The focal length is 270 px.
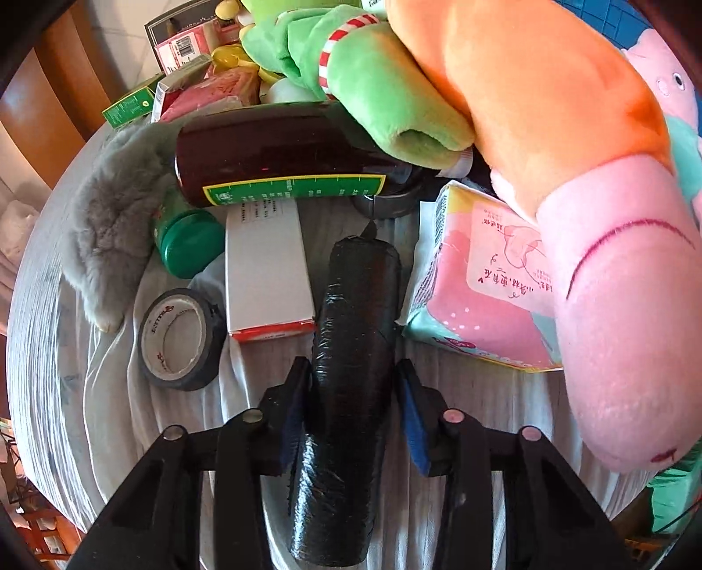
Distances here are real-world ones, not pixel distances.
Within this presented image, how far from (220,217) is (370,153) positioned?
87 mm

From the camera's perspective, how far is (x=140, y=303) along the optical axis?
0.128 metres

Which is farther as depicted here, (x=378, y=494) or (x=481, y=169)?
(x=481, y=169)

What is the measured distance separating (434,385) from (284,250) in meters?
0.094

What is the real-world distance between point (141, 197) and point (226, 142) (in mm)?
64

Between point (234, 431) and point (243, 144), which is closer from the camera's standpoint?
point (234, 431)

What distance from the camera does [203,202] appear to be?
108mm

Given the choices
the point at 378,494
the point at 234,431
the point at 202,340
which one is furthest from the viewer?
the point at 202,340

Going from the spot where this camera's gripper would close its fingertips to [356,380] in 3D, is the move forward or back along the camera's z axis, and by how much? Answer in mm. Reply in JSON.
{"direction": "back", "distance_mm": 31}

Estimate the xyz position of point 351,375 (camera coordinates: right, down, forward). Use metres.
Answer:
(0.001, 0.030, 0.100)

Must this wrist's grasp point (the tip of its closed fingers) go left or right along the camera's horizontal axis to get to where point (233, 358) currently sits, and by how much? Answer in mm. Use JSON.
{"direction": "left", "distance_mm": 56}

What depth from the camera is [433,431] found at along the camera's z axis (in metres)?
0.071

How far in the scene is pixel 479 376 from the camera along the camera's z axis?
11.6cm

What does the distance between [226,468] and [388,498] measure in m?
0.082

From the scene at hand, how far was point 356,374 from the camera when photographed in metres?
0.100

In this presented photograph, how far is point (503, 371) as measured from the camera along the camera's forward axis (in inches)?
4.54

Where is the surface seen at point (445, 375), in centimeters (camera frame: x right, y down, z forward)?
(4.5, 3.7, 11.8)

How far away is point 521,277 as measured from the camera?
0.295 feet

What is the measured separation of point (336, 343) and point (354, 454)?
0.044 meters

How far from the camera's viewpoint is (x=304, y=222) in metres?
0.150

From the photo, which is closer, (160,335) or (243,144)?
(243,144)

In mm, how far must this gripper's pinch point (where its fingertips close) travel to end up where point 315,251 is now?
63

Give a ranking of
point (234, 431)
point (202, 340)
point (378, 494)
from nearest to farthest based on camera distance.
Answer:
point (234, 431)
point (378, 494)
point (202, 340)

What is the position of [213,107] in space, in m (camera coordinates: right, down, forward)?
(-0.103, -0.142, 0.147)

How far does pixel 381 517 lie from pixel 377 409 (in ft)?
0.191

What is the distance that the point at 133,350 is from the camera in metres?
0.117

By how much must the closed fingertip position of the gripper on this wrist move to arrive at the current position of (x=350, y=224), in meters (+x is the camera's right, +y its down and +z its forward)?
(0.001, -0.075, 0.020)
